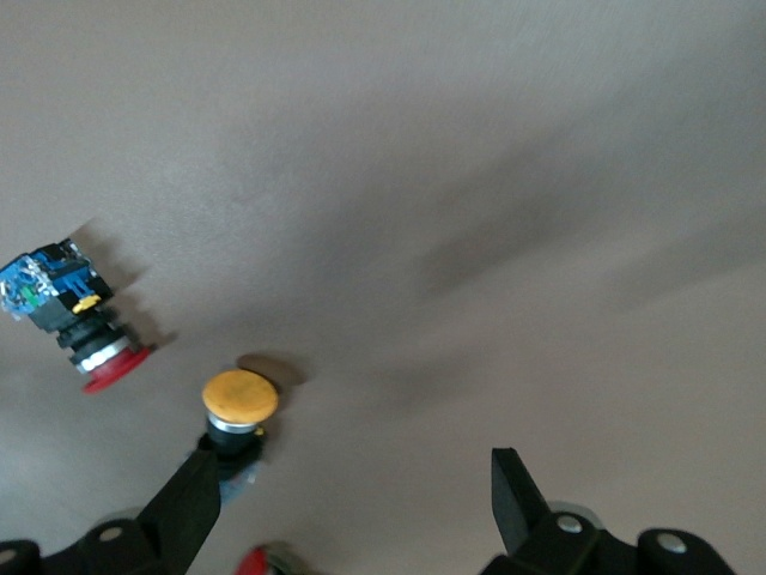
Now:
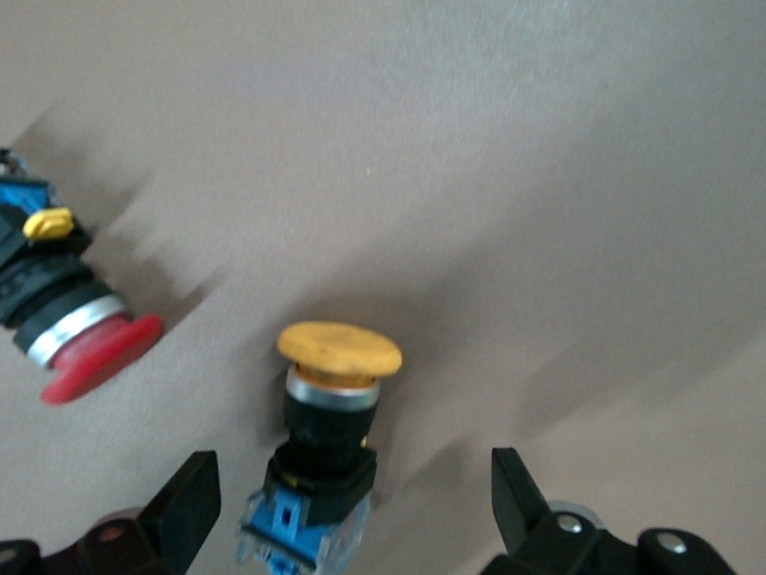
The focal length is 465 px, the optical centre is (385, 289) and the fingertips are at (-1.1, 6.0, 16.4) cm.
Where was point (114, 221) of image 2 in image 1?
[126, 287]
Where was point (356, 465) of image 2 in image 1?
[244, 452]
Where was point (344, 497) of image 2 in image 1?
[234, 469]
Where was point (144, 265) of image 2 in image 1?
[142, 314]
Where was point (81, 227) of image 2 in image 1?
[107, 288]
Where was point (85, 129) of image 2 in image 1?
[111, 235]
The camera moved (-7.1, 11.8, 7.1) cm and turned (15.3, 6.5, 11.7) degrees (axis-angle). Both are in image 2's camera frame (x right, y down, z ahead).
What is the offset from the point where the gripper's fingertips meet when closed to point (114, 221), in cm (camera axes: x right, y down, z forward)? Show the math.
In image 1: (126, 287)
Lens distortion: small
Without the rotation = (126, 287) rotated by (-15.3, -6.5, -11.7) degrees = (55, 485)
Shift in y = 485 - 221 = 264 px
Pixels from centre = 485 - 289 = 196 px
Depth = (focal length × move down - pixels from centre × move ahead) / shift = (465 × 11.8 - 196 × 7.1) / 264 = (5487 - 1391.6) / 264 = 4095.4 / 264 = 15.5 cm
Right of the camera ≈ -9.2 cm
Down from the camera ≈ -2.3 cm
Offset = (right, down, depth) - fingertips = (-9.2, -2.3, 15.5) - (-1.1, 6.0, 16.4) = (-8.1, -8.3, -0.9) cm
Between the fingers? no
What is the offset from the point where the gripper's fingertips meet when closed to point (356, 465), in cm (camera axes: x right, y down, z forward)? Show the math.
In image 1: (244, 452)
Lens distortion: small
Without the rotation = (244, 452) rotated by (-15.3, -6.5, -11.7) degrees = (215, 659)
Shift in y = 659 - 465 = 194 px
Pixels from centre = 659 - 289 = 370 px
Depth = (focal length × move down - pixels from centre × move ahead) / shift = (465 × 11.8 - 370 × 7.1) / 194 = (5487 - 2627) / 194 = 2860 / 194 = 14.7 cm
Right of the camera = (x - centre x) × depth / focal length = (356 - 385) × 14.7 / 465 = -0.9 cm
Down from the camera = (y - centre y) × depth / focal length = (465 - 289) × 14.7 / 465 = 5.6 cm
Offset = (right, down, depth) - fingertips = (-0.9, 5.6, 14.7) - (-1.1, 6.0, 16.4) = (0.2, -0.4, -1.7) cm
Between the fingers? yes
